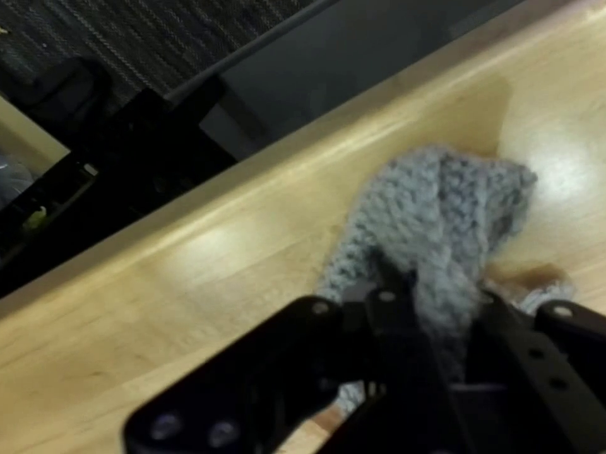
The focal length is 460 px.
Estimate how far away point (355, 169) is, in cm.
15.4
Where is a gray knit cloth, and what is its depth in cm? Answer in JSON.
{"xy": [437, 215], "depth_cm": 13.0}
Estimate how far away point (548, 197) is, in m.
0.156
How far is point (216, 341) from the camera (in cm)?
20.0
